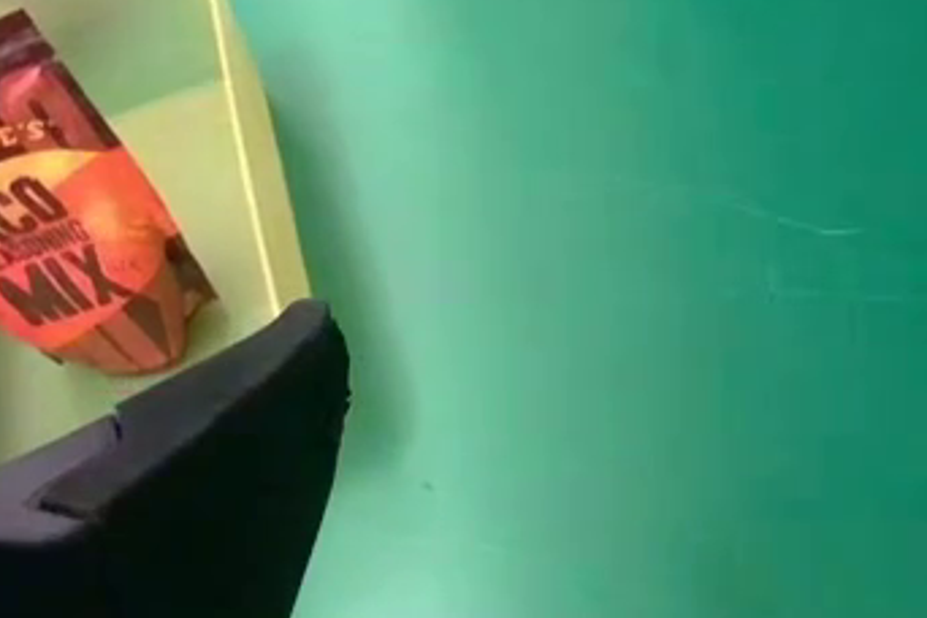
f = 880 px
- how much distance between gripper fingers and the yellow-green tray at (250, 158)
Use cm. Roughly is fine. Number only.
= 20
- For the next grasp on the taco mix packet at (6, 212), shift left or shift right?
= left
